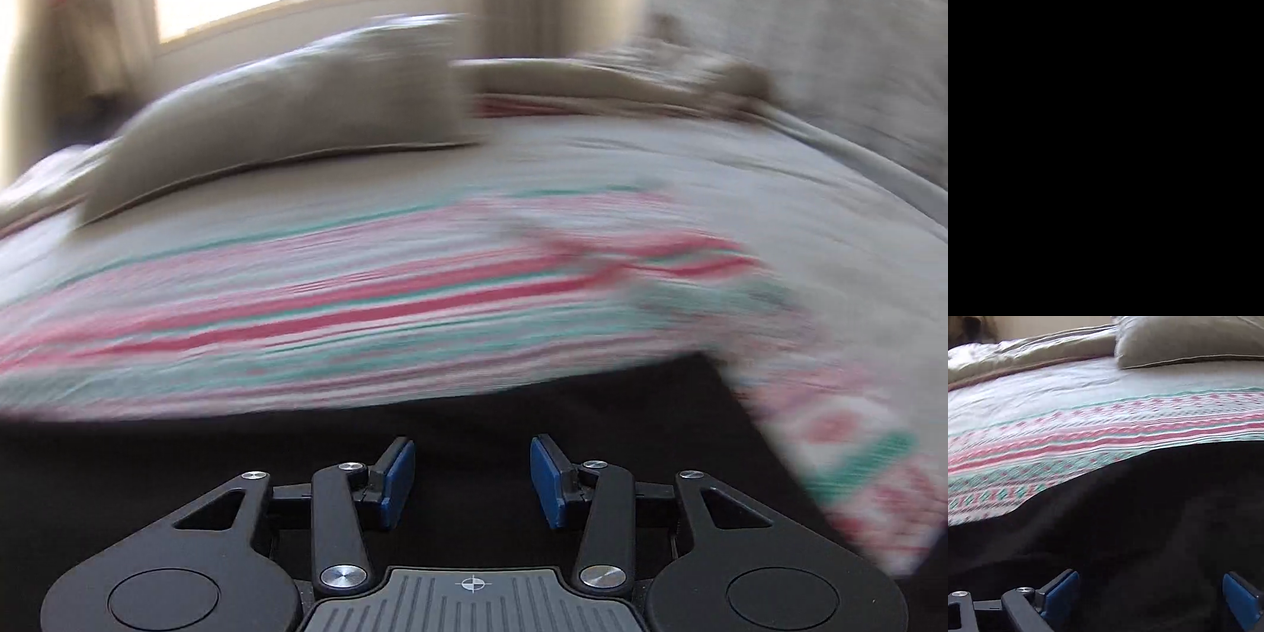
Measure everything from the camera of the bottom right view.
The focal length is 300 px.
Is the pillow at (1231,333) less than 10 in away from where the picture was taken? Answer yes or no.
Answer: No.
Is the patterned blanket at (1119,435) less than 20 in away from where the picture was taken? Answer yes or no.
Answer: Yes.
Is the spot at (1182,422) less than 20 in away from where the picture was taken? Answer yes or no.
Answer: Yes.
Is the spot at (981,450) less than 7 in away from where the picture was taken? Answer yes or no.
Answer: No.
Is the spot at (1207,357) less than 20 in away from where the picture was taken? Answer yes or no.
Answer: No.
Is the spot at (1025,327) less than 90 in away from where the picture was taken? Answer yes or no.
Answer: Yes.
